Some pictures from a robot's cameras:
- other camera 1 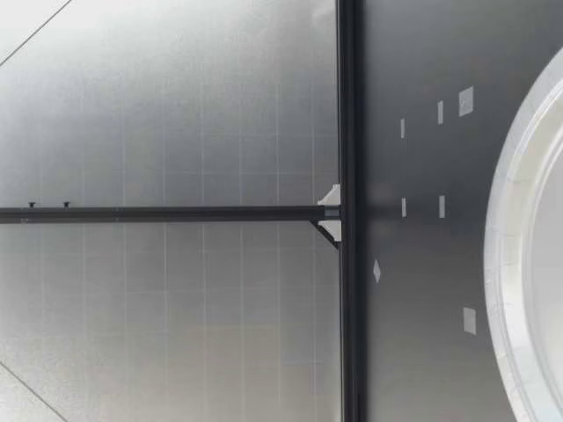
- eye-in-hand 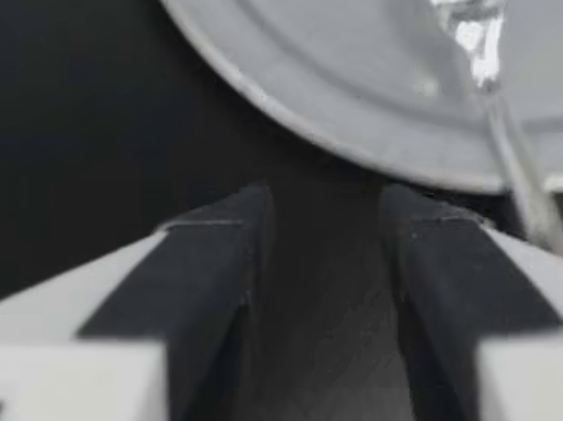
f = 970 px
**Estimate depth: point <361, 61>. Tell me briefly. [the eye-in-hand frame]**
32.6 centimetres or so.

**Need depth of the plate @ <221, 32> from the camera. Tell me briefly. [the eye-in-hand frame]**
I'd say 31.1 centimetres.

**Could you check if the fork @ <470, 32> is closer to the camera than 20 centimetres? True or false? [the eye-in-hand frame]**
False.

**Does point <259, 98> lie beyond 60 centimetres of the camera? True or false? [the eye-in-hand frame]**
False.

